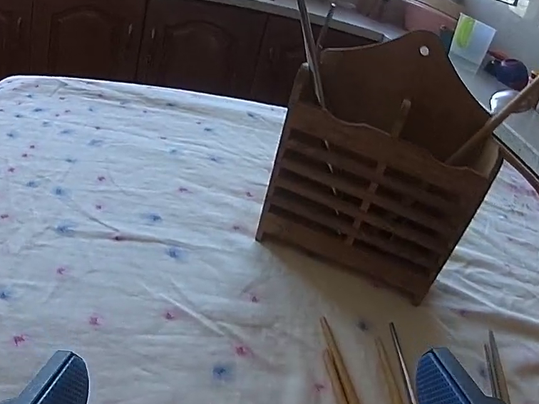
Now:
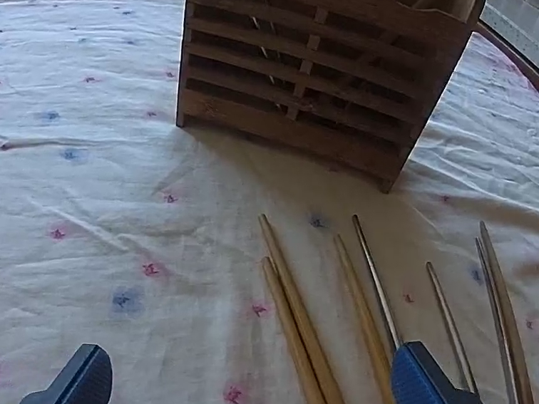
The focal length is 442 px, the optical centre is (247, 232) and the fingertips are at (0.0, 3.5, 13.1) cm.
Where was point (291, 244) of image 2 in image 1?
[344, 341]
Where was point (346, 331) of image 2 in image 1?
out of view
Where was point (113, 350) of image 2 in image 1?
out of view
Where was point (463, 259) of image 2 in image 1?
[473, 360]
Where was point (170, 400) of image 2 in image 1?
out of view
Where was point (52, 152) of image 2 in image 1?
[158, 249]
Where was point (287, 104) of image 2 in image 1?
[346, 233]
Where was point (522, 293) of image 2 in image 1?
[519, 387]
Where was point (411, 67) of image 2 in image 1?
[442, 210]
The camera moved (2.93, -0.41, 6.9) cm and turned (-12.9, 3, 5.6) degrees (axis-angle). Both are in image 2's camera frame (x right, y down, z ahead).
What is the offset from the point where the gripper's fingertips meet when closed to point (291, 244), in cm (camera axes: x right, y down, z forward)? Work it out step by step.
Same point in image 1: (344, 341)
Lens distortion: too large to triangulate
Depth by eye ≈ 21.7 cm
Right of the camera = (x - centre x) * depth / focal length = (291 - 247) * 21.7 / 442 = 2.2 cm
Down from the camera = (y - centre y) * depth / focal length = (244 - 232) * 21.7 / 442 = 0.6 cm
Offset = (right, down, depth) - fingertips = (2.2, 0.6, 21.7) - (0.0, 3.5, 13.1) = (2.2, -2.9, 8.6) cm
Between the fingers? no
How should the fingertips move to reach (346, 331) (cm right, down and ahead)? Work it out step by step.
Same point in image 1: out of view, so can't triangulate
Depth by eye ≈ 18.9 cm
Right of the camera ≈ 4.4 cm
Down from the camera ≈ 4.4 cm
Offset = (right, down, depth) - fingertips = (4.4, 4.4, 18.9) - (0.0, 3.5, 13.1) = (4.4, 0.9, 5.8) cm
Between the fingers? no
